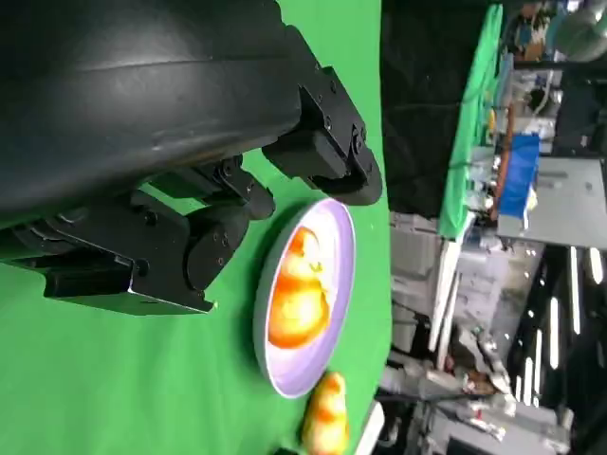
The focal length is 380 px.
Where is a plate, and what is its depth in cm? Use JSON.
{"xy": [285, 374], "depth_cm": 36.7}
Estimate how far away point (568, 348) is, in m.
4.938
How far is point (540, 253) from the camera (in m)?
6.460
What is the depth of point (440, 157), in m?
1.014
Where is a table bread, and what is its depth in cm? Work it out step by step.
Position in the image: (324, 427)
Edges: (305, 413), (347, 413)
Apparent size = 347 - 305 = 42 px
Real size ≈ 5.3 cm
Distance from the camera = focal length × real size / apparent size = 380 × 5.3 / 42 = 48.0 cm
